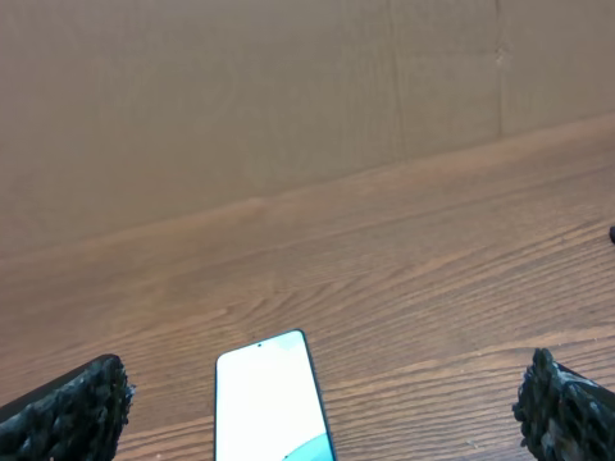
Input: What's the distance to the phone from the camera position?
a: 27.4 centimetres
b: 49.9 centimetres
Output: a: 27.4 centimetres
Input: left or right of the jaws: the phone
a: right
b: left
Output: b: left
Input: What's the gripper-frame vertical offset between the gripper's line and the phone?
a: 16.2 centimetres up
b: 16.2 centimetres down
Output: b: 16.2 centimetres down
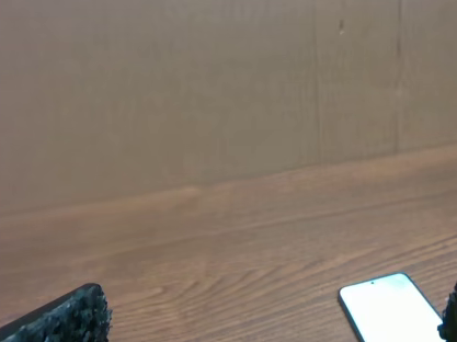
Input: What's the distance to the phone from the camera position?
a: 32.2 centimetres
b: 47.9 centimetres
Output: a: 32.2 centimetres
Input: left or right of the jaws: the phone
a: left
b: right
Output: b: right
Input: What's the gripper-frame vertical offset between the gripper's line and the phone?
a: 18.1 centimetres up
b: 18.1 centimetres down
Output: b: 18.1 centimetres down
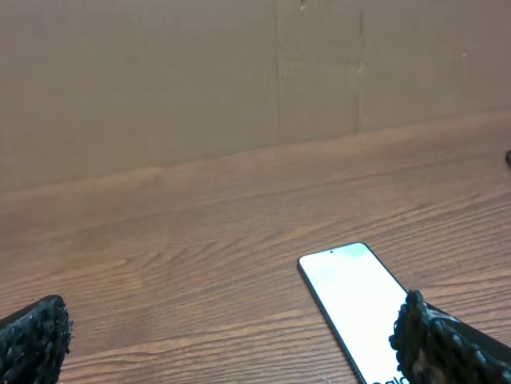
Input: What's the distance to the phone from the camera position?
a: 45.2 centimetres
b: 67.1 centimetres
c: 30.4 centimetres
d: 99.6 centimetres
Output: c: 30.4 centimetres
Input: left or right of the jaws: the phone
a: left
b: right
Output: b: right
